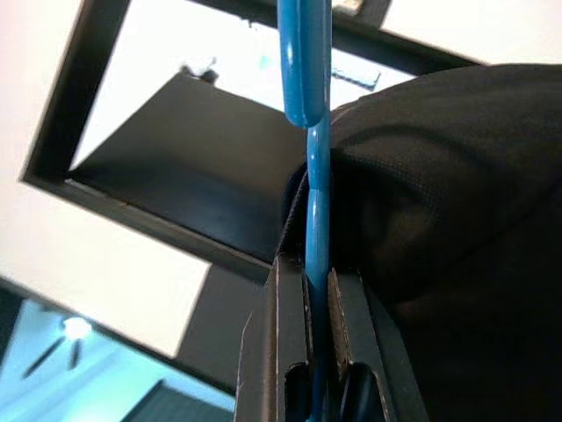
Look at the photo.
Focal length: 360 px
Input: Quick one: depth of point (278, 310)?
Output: 7.6 centimetres.
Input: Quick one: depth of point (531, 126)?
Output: 10.9 centimetres.
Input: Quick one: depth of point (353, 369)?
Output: 6.7 centimetres.
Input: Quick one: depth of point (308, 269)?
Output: 8.8 centimetres.
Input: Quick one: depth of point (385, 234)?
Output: 10.0 centimetres.
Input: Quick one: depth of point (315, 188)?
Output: 9.0 centimetres.
